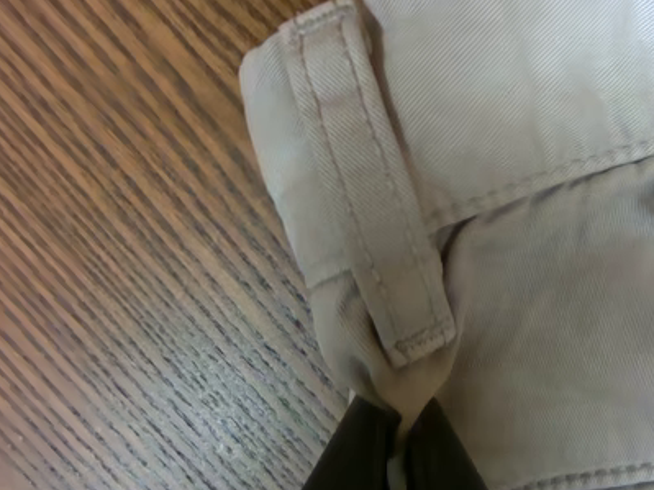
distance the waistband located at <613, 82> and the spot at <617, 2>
0.013 m
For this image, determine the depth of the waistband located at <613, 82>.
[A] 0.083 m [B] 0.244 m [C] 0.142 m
[A]
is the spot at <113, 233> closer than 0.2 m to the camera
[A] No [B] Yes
[B]
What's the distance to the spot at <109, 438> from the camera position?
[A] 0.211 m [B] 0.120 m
[B]
